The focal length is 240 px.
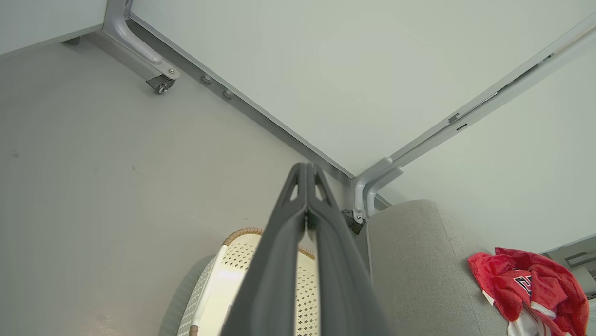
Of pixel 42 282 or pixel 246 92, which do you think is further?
pixel 246 92

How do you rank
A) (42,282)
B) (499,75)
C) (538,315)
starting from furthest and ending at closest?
1. (499,75)
2. (538,315)
3. (42,282)

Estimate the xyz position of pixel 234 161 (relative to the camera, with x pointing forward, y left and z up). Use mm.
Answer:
(714, 189, 19)

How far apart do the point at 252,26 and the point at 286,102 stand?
245 millimetres

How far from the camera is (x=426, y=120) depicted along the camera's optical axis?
0.767 meters

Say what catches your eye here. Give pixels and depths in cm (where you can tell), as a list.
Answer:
- seat (420, 262): 56.2 cm
- clothing (527, 287): 46.1 cm
- basket (230, 292)

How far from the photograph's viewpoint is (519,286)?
46.2 cm

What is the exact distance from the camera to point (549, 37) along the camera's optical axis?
0.559 m

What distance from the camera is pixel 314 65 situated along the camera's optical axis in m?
0.693

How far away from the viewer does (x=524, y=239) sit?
109.3cm

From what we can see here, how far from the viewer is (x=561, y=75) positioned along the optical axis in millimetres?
615

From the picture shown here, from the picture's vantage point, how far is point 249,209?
66.2 centimetres

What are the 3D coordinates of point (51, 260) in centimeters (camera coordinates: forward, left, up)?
(37.0, 39.8, -14.9)

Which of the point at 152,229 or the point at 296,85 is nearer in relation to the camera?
the point at 152,229

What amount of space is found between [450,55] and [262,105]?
57.3 cm

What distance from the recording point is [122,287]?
1.351 ft

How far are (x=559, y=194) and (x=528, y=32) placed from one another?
0.712 m

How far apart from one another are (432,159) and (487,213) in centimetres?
42.4
